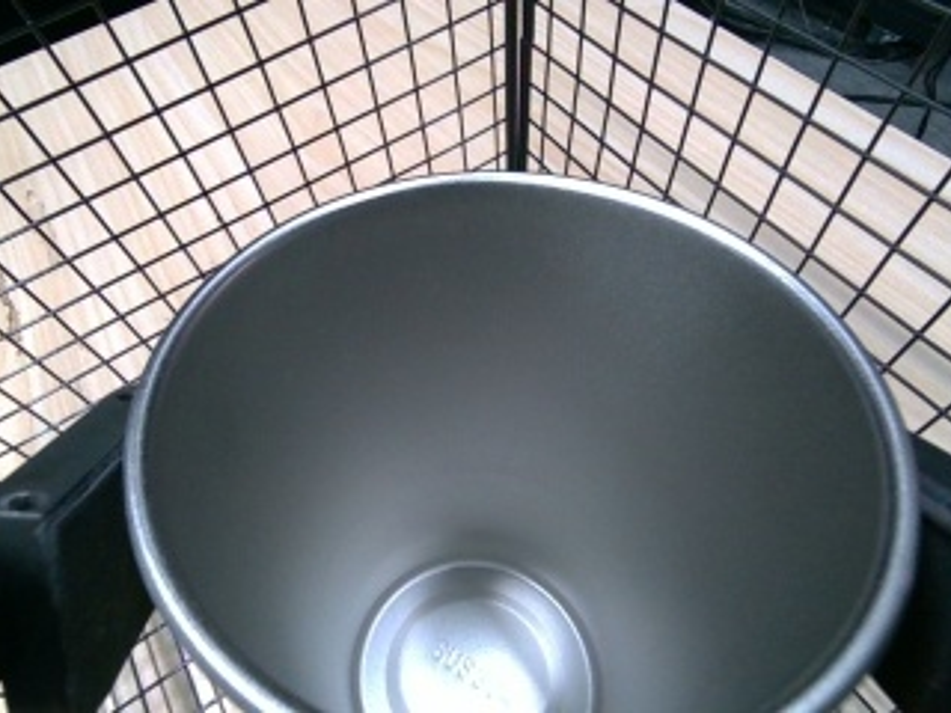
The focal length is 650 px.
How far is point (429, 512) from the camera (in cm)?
11.9
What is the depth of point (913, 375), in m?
0.198
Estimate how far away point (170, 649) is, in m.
0.182
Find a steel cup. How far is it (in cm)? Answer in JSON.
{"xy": [521, 447], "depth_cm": 11.2}
